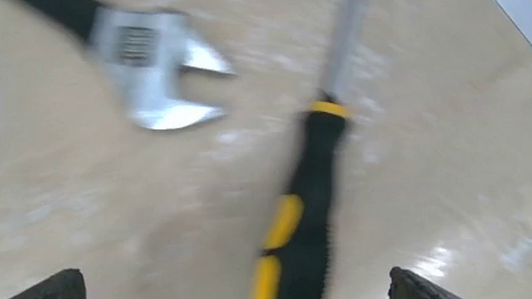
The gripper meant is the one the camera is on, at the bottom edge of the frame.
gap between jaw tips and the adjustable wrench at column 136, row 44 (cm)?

12.6

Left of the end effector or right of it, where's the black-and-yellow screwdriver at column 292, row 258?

right

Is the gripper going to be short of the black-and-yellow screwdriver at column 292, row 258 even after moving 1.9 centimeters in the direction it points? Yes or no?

yes

